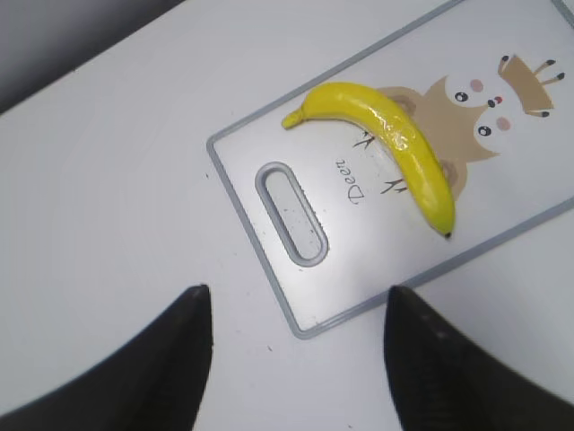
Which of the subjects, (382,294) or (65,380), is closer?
(382,294)

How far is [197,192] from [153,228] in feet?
0.190

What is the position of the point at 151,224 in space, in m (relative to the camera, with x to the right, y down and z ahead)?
(-0.139, 0.024, 0.452)

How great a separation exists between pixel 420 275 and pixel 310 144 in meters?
0.160

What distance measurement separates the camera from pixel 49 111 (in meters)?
0.492

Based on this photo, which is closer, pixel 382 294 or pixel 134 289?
pixel 382 294

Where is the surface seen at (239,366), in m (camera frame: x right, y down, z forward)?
(-0.046, 0.156, 0.417)

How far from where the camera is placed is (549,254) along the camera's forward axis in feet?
1.274

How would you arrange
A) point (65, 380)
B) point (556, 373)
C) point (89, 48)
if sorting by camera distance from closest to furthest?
point (556, 373)
point (65, 380)
point (89, 48)

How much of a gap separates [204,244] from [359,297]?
0.523 feet

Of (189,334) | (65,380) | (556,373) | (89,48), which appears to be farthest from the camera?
(89,48)

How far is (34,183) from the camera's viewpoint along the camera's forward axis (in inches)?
18.94

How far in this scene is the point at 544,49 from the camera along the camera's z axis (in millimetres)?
408

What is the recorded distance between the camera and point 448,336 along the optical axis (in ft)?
0.297

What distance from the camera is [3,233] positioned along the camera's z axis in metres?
0.478

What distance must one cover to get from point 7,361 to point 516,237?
510 millimetres

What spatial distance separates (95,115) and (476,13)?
401mm

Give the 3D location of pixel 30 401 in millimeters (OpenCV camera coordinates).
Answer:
(-258, 202, 445)

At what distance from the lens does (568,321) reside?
1.242ft

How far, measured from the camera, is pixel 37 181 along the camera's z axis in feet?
1.578

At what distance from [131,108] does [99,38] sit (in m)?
0.123

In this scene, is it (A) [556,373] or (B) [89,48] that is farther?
(B) [89,48]

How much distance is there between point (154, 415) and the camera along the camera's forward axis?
3.06 inches
